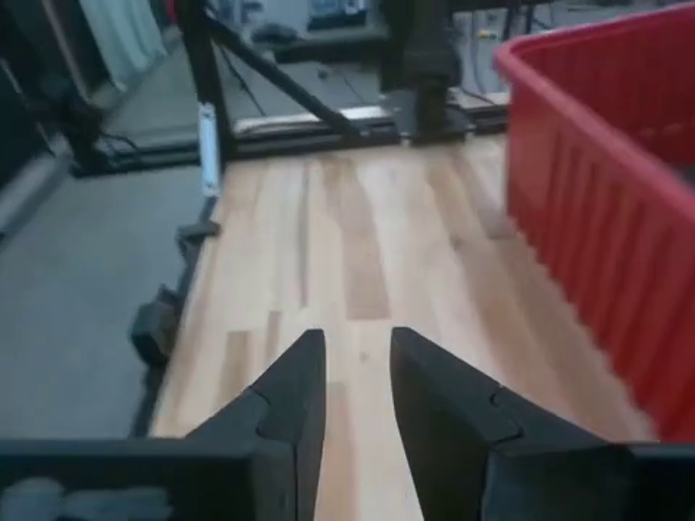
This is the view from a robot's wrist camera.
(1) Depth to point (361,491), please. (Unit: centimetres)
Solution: Somewhere near 36.7 cm.
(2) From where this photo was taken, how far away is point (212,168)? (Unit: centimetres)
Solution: Its depth is about 74.2 cm.
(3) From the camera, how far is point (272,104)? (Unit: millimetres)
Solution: 835 mm, roughly.
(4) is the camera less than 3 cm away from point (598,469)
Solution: no
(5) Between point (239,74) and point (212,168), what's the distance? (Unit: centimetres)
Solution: Somewhere around 16.2 cm.
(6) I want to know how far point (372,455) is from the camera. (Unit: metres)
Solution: Point (372,455) sits about 0.390 m away.
